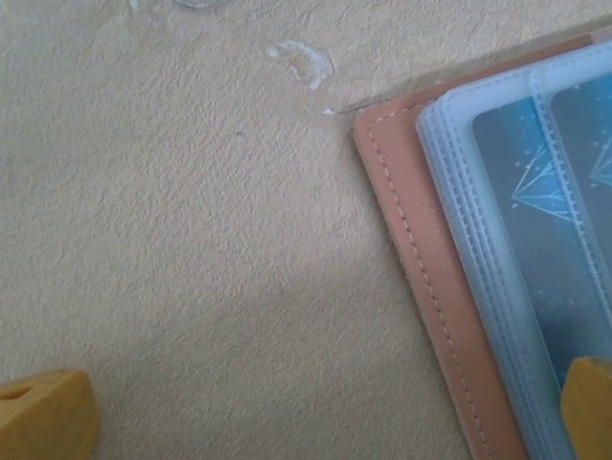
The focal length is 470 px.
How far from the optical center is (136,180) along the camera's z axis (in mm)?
104

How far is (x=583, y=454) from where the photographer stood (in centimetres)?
8.8

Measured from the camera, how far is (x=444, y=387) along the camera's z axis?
103mm

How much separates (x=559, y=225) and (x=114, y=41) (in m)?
0.103

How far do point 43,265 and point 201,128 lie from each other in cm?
4.5

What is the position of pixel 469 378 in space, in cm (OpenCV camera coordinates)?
(3.5, 3.2, 10.1)

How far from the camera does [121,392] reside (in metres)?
0.101

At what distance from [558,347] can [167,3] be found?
11.2cm

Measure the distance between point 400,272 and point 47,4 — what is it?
0.099 meters

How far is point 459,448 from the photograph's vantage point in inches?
4.02

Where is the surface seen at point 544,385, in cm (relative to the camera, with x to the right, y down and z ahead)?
(4.8, 3.1, 9.4)

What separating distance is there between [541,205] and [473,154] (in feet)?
0.055

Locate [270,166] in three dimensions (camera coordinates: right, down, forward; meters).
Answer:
(-0.008, -0.014, 0.105)

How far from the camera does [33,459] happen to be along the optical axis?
0.080m

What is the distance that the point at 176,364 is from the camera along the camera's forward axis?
0.333ft

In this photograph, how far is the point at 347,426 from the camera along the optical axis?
0.335 ft

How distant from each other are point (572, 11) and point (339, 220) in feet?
0.252

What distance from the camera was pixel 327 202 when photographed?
105mm
